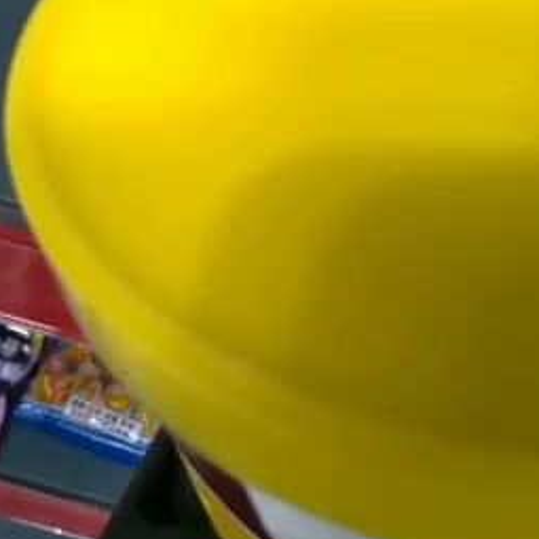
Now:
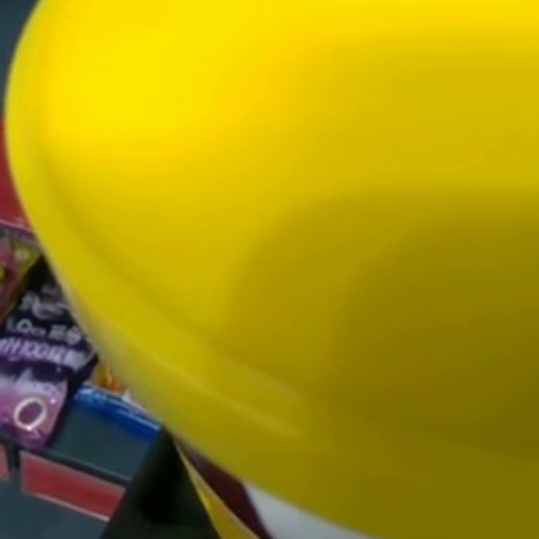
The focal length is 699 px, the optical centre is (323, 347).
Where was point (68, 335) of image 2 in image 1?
[4, 347]
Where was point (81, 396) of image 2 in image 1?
[20, 410]
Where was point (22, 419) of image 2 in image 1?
out of view
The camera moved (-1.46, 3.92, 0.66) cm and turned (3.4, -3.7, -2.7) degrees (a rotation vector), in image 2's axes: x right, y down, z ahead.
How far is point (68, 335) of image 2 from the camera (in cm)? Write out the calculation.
In image 1: (4, 347)
Lens distortion: small
Without the rotation = (4, 347) rotated by (-3.4, 3.7, 2.7) degrees = (56, 374)
Parallax in y = 374 - 335 = 39 px
Pixels from centre = 374 - 347 = 27 px
Depth = (focal length * move down - pixels from centre * move ahead) / parallax = (699 * 3.92 - 27 * 0.66) / 39 = (2740.08 - 17.82) / 39 = 2722.26 / 39 = 69.8 cm
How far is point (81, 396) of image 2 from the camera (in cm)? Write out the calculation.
In image 1: (20, 410)
Lens distortion: small
Without the rotation = (20, 410) rotated by (-3.4, 3.7, 2.7) degrees = (67, 437)
Parallax in y = 437 - 396 = 41 px
Pixels from centre = 437 - 347 = 90 px
Depth = (focal length * move down - pixels from centre * move ahead) / parallax = (699 * 3.92 - 90 * 0.66) / 41 = (2740.08 - 59.4) / 41 = 2680.68 / 41 = 65.4 cm
